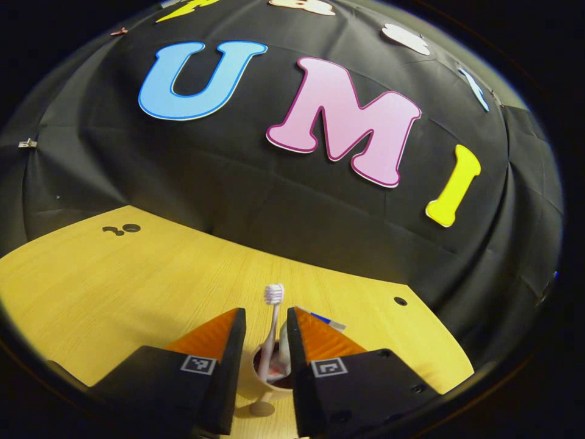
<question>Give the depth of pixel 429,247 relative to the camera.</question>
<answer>52.1 cm</answer>
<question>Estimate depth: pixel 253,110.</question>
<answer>36.9 cm</answer>
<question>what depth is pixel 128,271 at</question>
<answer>25.2 cm</answer>
